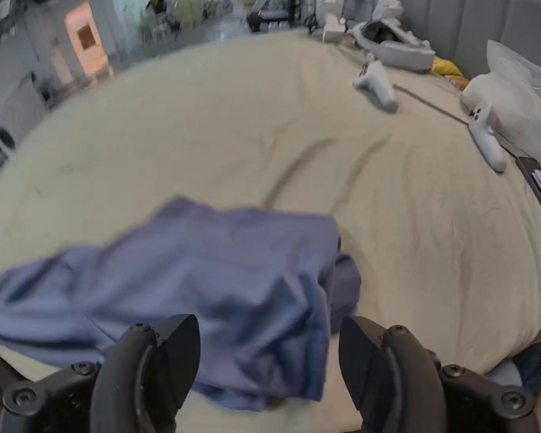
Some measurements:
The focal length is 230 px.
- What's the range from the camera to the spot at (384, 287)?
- Somewhere near 166 mm.
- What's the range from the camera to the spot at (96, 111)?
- Somewhere near 500 mm.
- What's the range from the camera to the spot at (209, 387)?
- Somewhere near 130 mm.
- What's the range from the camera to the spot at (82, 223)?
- Somewhere near 244 mm.
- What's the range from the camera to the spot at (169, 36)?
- Somewhere near 3975 mm.
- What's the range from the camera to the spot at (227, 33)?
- Somewhere near 3384 mm.
